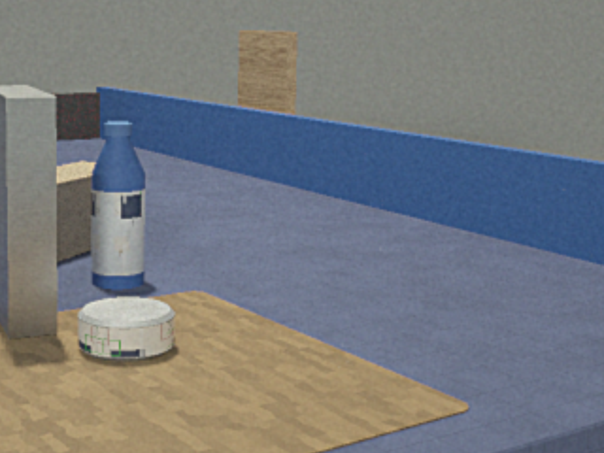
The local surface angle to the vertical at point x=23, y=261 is 0 degrees.
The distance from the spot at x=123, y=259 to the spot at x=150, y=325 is 24.3 cm.
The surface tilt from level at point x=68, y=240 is 90 degrees.
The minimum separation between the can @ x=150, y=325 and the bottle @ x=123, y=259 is 16.1 cm.
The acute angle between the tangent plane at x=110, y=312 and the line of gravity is 89 degrees.
